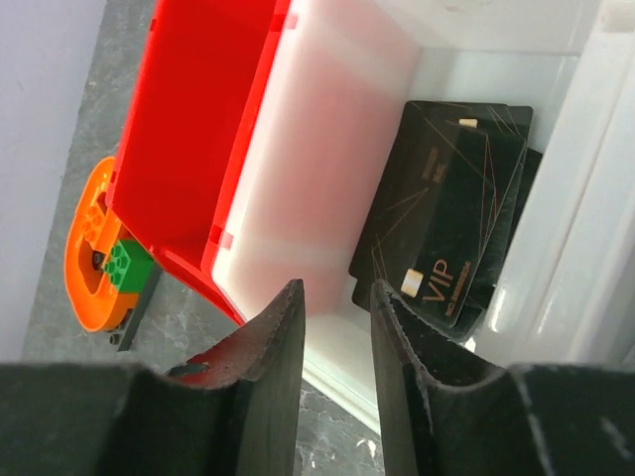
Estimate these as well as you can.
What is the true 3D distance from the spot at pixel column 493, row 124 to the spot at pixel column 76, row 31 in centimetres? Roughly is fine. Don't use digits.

fifty-nine centimetres

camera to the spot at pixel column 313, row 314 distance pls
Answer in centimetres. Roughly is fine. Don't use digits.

twenty-one centimetres

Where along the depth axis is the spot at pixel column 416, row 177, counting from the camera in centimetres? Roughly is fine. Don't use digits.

twenty centimetres

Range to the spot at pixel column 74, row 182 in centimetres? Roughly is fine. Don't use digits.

fifty-two centimetres

